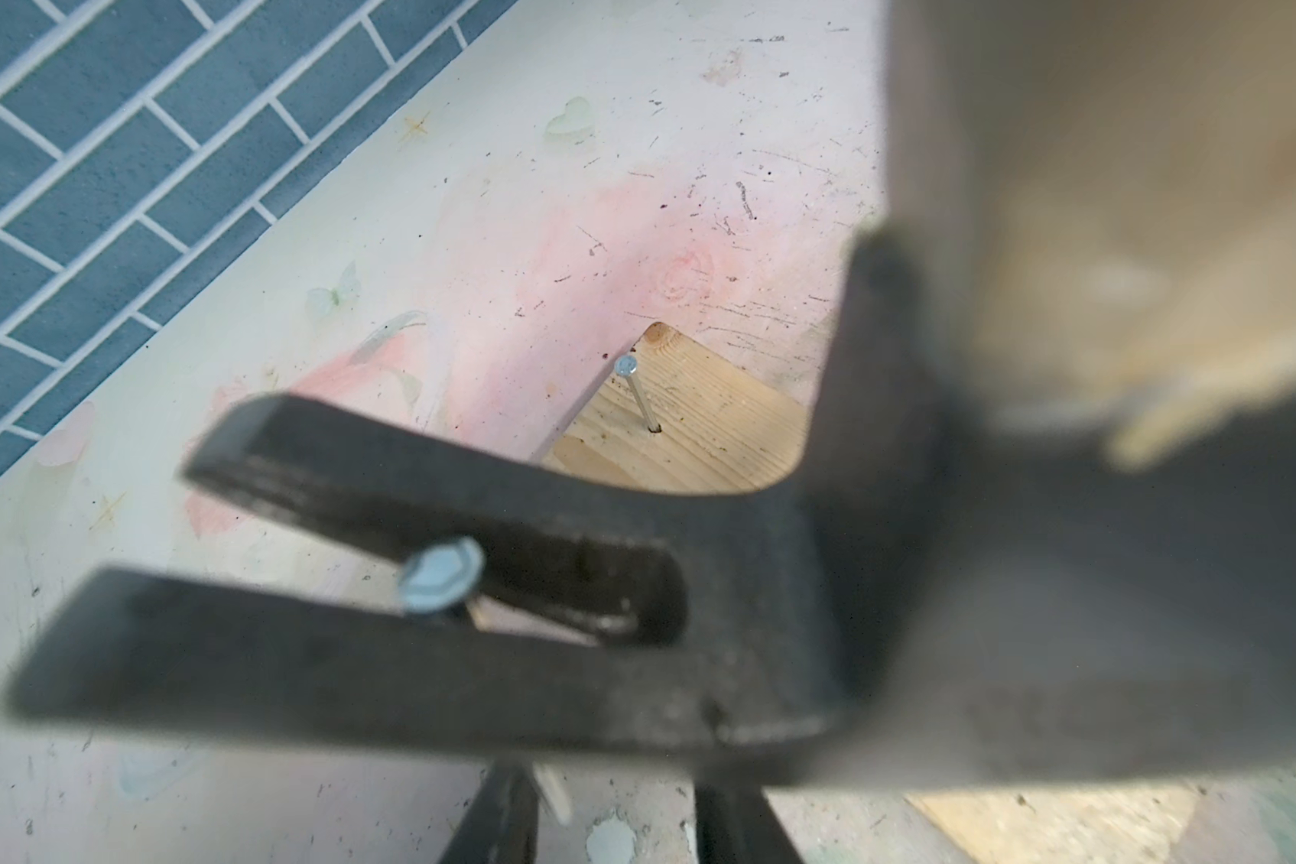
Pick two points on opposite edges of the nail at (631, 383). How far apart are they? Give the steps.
Actual span ≈ 3.1 cm
Opposite edges: (621, 355), (649, 431)
Apparent span = √((649 − 621)² + (431 − 355)²) = 81 px
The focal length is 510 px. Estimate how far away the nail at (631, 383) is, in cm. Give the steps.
Distance from the camera = focal length × actual span / apparent span = 510 × 3.1 / 81 = 19.5 cm
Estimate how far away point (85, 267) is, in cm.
35.6
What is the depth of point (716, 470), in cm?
18.5
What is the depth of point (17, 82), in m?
0.293
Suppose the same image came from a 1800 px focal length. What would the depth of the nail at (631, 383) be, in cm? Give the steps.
Distance from the camera = focal length × actual span / apparent span = 1800 × 3.1 / 81 = 68.9 cm
